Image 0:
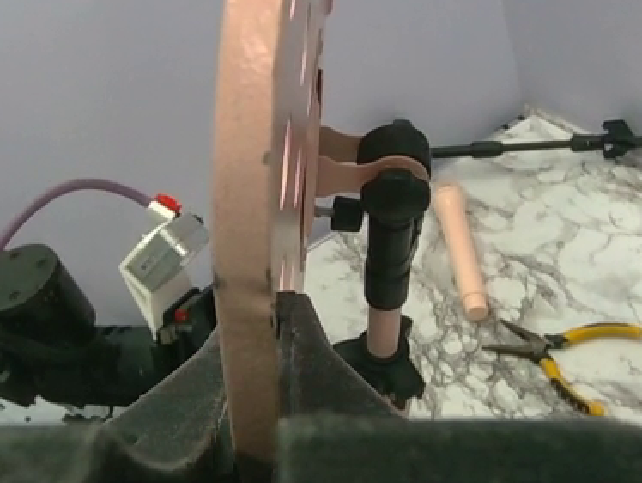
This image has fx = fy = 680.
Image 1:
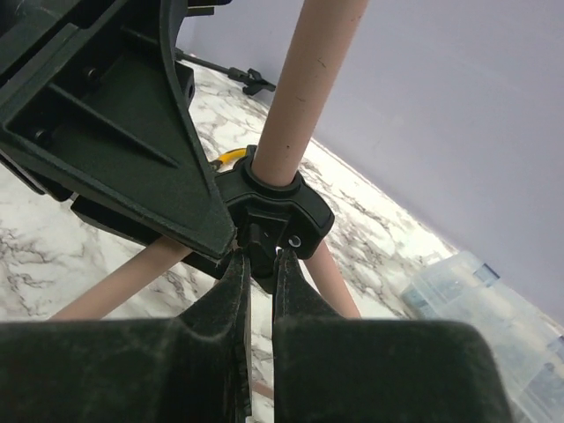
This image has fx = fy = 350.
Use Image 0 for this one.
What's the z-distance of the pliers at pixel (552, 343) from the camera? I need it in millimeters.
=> 734
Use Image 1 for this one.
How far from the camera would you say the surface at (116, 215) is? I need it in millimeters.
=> 154
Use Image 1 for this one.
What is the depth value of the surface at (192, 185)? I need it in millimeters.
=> 125
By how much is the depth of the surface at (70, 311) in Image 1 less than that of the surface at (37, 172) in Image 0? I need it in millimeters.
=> 708
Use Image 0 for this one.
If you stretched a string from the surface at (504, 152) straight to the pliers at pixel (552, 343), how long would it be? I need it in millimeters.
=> 315
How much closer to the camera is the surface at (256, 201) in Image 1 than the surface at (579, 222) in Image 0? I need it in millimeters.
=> 719
